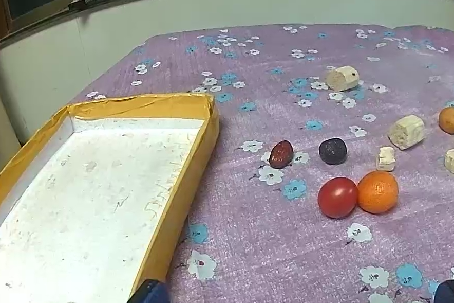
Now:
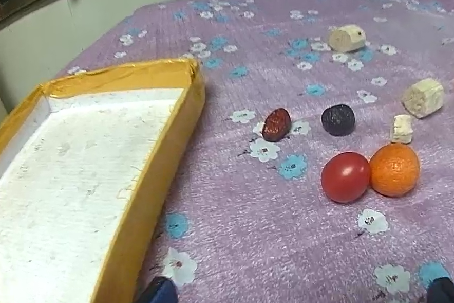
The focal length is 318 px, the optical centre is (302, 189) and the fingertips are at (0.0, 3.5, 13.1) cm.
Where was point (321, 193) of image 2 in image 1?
[318, 210]
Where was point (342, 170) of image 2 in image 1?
[334, 191]
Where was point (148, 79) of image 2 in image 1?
[168, 110]
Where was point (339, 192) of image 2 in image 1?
[332, 209]
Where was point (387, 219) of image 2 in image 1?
[371, 231]
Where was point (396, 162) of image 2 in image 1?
[378, 185]
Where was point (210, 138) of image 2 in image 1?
[224, 163]
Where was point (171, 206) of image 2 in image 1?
[193, 218]
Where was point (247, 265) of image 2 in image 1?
[258, 265]
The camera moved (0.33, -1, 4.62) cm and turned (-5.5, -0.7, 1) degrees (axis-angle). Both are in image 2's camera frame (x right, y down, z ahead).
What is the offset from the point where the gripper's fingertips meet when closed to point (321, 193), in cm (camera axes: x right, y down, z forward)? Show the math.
In image 1: (318, 210)
Lens distortion: small
Corrected for the turn = (318, 210) rotated by (5.5, 0.7, -1) degrees = (322, 179)
Parallax in y = 179 - 193 = -14 px
Pixels from centre = 179 - 189 = -10 px
Depth = (focal length * move down - pixels from centre * move ahead) / parallax = (318 * (-1) - (-10) * 4.62) / (-14) = (-318 - (-46.2)) / (-14) = -271.8 / (-14) = 19.4 cm
Right of the camera = (x - centre x) * depth / focal length = (321 - 302) * 19.4 / 318 = 1.2 cm
Down from the camera = (y - centre y) * depth / focal length = (193 - 189) * 19.4 / 318 = 0.2 cm
From the fingertips = (right, down, depth) - fingertips = (1.2, 0.2, 19.4) - (0.0, 3.5, 13.1) = (1.2, -3.3, 6.3) cm
Between the fingers? no
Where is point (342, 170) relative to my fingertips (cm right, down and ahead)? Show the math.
In image 1: (334, 191)
Lens distortion: small
Corrected for the turn = (334, 191) rotated by (5.5, 0.7, -1) degrees = (338, 160)
Parallax in y = 160 - 170 = -10 px
Pixels from centre = 160 - 189 = -29 px
Depth = (focal length * move down - pixels from centre * move ahead) / parallax = (318 * (-1) - (-29) * 4.62) / (-10) = (-318 - (-133.98)) / (-10) = -184.02 / (-10) = 18.4 cm
Right of the camera = (x - centre x) * depth / focal length = (342 - 302) * 18.4 / 318 = 2.3 cm
Down from the camera = (y - centre y) * depth / focal length = (170 - 189) * 18.4 / 318 = -1.1 cm
From the fingertips = (right, down, depth) - fingertips = (2.3, -1.1, 18.4) - (0.0, 3.5, 13.1) = (2.3, -4.6, 5.3) cm
Between the fingers? no
